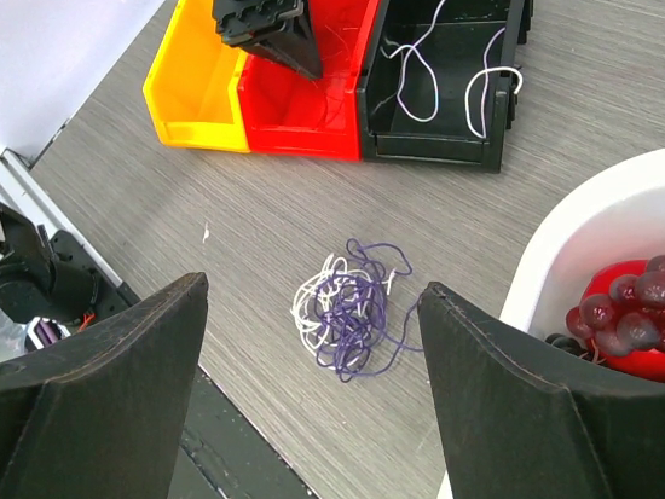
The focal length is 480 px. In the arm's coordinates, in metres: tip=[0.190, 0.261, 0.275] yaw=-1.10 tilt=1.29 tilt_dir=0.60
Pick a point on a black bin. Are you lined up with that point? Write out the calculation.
Black bin: pixel (480, 9)
Going straight down, the gripper lands at: (443, 372)
Offset right in the image ≈ 0.067 m
Offset up in the image ≈ 0.319 m
Image right, in the arm's axes = (cos(yaw), sin(yaw)) = (cos(-1.10), sin(-1.10)) = (0.454, -0.891)
Image up, in the arm's axes = (-sin(yaw), cos(yaw)) = (0.891, 0.454)
Move = offset right × image right + offset up × image up = 0.067 × (0.454, -0.891) + 0.319 × (0.891, 0.454) = (0.315, 0.085) m
New position = tip + move = (0.190, 0.261) + (0.315, 0.085) = (0.505, 0.346) m
Distance to move = √(0.315² + 0.085²) = 0.326 m
Lined up (within 0.02 m)? 0.326 ≥ 0.02, so no
